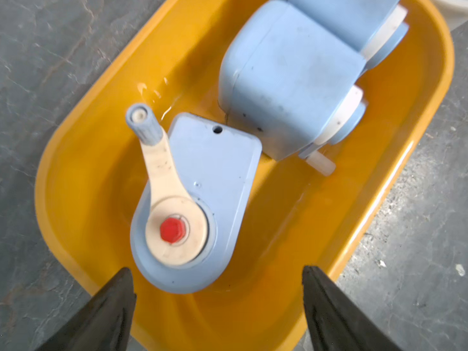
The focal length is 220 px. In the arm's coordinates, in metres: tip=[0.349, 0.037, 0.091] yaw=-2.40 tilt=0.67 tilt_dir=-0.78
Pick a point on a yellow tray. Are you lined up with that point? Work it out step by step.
Yellow tray: pixel (309, 215)
Where the gripper would land if lowered vertically: (215, 274)
Error right in the picture ≈ 0.065 m
Error up in the picture ≈ 0.024 m
Picture right, in the arm's axes = (cos(yaw), sin(yaw)) = (cos(-2.40), sin(-2.40)) = (-0.737, -0.675)
Picture up, in the arm's axes = (-sin(yaw), cos(yaw)) = (0.675, -0.737)
Move = error right · picture right + error up · picture up = 0.065 · (-0.737, -0.675) + 0.024 · (0.675, -0.737) = (-0.032, -0.062) m
Target = tip + move = (0.349, 0.037) + (-0.032, -0.062) = (0.317, -0.025) m
Length of the move = √((-0.032)² + (-0.062)²) = 0.070 m
Lined up (within 0.02 m)? 0.070 ≥ 0.02, so no
